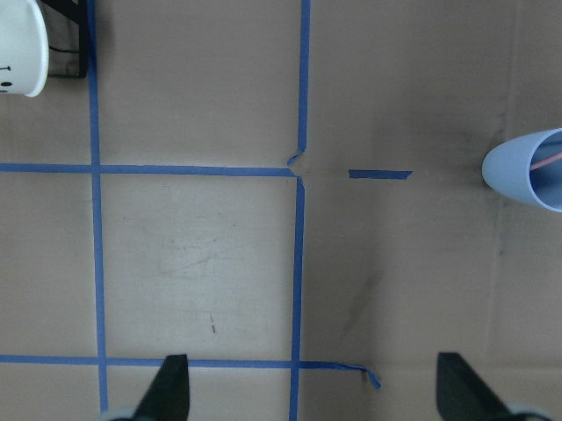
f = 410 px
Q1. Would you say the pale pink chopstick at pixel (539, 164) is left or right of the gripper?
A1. Right.

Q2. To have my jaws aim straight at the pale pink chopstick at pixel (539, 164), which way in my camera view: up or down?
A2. Up.

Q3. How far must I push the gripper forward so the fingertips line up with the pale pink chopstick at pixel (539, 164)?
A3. 0.292 m.

